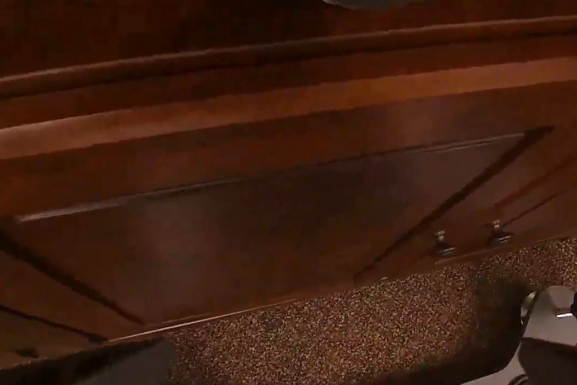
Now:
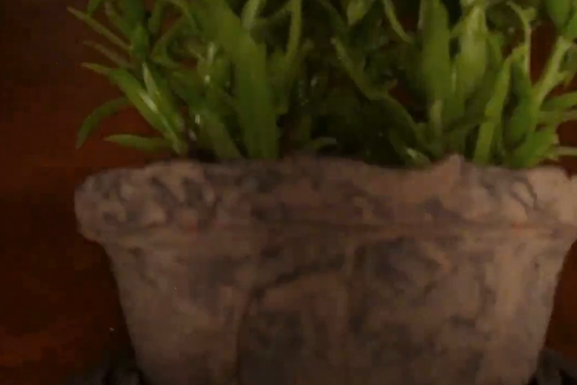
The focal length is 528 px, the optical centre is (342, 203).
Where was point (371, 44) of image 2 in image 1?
out of view
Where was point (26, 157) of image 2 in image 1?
out of view
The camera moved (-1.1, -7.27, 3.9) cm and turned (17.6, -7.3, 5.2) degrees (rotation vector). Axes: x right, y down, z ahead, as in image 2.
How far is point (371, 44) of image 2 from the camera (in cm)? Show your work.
In image 1: out of view, so can't triangulate
Depth by eye ≈ 8.7 cm
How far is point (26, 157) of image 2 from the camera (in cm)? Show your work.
In image 1: out of view, so can't triangulate
Depth by eye ≈ 21.1 cm
